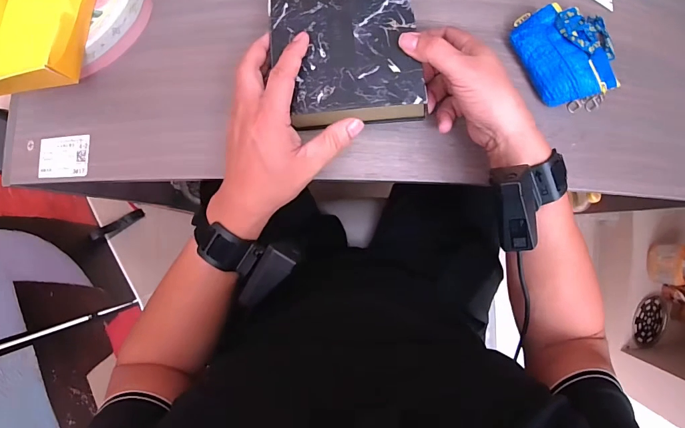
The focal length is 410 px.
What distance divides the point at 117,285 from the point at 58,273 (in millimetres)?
227

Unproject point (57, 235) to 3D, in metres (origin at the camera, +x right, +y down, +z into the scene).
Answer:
(-0.673, 0.050, 0.809)

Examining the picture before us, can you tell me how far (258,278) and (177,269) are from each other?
0.084m

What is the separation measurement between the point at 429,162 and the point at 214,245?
0.220 meters

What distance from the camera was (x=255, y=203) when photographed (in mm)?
346

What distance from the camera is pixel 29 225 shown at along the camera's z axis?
0.728 meters

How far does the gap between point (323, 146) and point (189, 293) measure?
182 millimetres

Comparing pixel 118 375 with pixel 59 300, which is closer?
pixel 118 375

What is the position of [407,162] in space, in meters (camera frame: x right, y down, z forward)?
(0.064, -0.050, 0.399)

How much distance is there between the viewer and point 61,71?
314mm

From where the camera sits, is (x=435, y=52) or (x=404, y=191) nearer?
(x=435, y=52)

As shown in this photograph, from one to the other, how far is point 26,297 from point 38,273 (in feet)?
0.265

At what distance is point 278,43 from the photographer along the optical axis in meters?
0.349

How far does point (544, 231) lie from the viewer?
32.2 cm

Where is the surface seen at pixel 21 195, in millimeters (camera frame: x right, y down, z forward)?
(-750, -50, 757)

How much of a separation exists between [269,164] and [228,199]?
1.98 inches

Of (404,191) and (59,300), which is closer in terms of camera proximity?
(404,191)

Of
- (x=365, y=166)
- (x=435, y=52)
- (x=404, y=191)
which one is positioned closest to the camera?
(x=435, y=52)

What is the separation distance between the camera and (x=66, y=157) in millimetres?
402

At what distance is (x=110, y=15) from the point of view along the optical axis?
35.3 centimetres

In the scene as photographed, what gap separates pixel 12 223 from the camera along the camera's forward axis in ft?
2.195

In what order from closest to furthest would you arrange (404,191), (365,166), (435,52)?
(435,52) → (365,166) → (404,191)

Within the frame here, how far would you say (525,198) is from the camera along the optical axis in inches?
11.40
